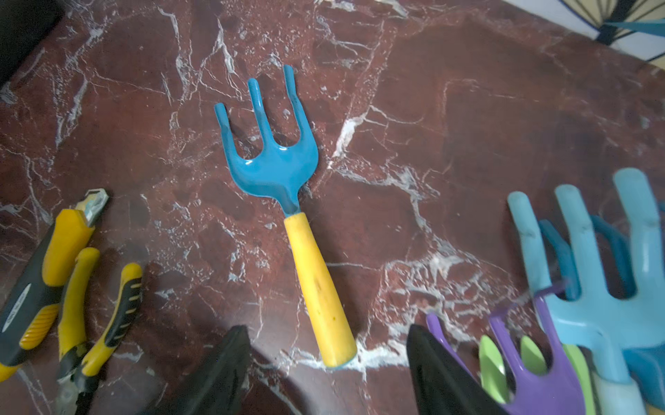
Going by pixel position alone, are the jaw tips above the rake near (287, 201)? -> No.
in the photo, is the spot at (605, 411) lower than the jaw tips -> Yes.
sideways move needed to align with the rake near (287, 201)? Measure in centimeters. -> Left: 3.2 centimetres.
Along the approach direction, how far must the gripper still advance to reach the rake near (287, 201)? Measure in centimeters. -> Roughly 10.3 centimetres.
